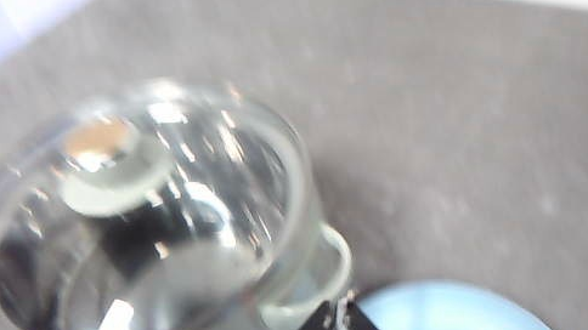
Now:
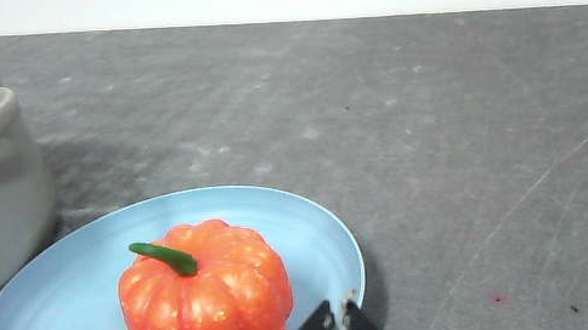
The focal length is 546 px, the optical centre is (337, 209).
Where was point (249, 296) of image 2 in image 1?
out of view
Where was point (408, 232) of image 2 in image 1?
out of view
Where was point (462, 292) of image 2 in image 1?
out of view
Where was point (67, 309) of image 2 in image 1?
out of view
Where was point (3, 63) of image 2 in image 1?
[245, 12]
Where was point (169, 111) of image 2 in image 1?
[409, 131]
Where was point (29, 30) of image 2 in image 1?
out of view
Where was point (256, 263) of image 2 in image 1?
out of view
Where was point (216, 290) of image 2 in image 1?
out of view
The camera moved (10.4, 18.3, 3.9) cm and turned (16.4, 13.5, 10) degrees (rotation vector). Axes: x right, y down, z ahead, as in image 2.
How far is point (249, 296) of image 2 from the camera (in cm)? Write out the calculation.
In image 1: out of view, so can't triangulate
Depth ≈ 23.9 cm
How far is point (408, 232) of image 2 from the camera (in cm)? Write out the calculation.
In image 1: out of view, so can't triangulate
Depth ≈ 34.3 cm
